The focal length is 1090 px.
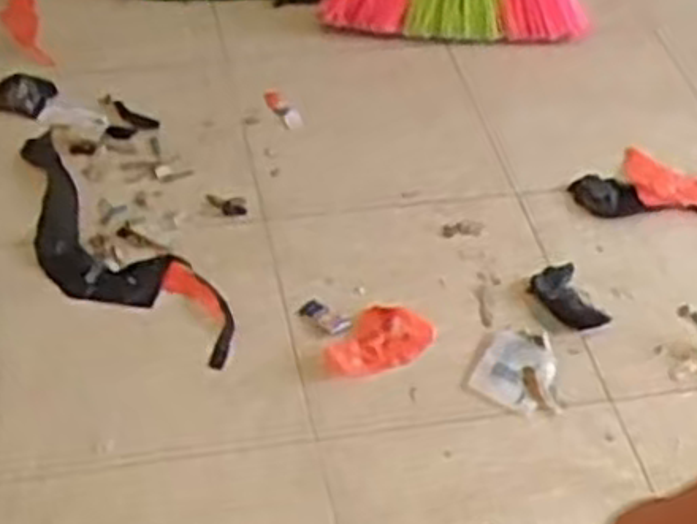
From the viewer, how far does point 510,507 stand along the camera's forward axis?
98.3 centimetres

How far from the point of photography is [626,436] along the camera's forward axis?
1.053 metres

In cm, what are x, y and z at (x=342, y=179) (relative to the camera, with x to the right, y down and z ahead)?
(-0.6, -9.1, 121.1)

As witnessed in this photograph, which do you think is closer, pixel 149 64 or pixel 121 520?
pixel 121 520

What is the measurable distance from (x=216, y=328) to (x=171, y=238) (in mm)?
117

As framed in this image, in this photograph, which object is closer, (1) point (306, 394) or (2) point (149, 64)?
(1) point (306, 394)

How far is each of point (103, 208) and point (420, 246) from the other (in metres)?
0.336

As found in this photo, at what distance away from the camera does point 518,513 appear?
97.3 cm

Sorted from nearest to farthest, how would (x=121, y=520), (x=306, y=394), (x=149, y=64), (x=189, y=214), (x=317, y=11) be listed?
(x=121, y=520)
(x=306, y=394)
(x=189, y=214)
(x=149, y=64)
(x=317, y=11)

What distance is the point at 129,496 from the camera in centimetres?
92.4

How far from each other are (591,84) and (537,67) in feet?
0.234

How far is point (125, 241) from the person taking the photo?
1.084 metres

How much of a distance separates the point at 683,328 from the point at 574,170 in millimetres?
239

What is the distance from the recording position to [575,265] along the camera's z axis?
1188mm

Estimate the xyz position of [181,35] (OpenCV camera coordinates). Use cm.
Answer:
(-20.2, -27.3, 130.9)

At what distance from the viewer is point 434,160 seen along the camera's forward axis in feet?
4.111

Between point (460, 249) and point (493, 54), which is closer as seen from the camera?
point (460, 249)

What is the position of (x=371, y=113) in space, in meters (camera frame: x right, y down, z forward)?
(0.027, -0.176, 1.291)

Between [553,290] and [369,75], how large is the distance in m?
0.370

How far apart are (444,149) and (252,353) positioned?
0.379m

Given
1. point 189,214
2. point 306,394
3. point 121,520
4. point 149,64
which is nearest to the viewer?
point 121,520

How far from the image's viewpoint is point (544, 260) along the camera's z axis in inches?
46.66

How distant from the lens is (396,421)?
1.022 metres
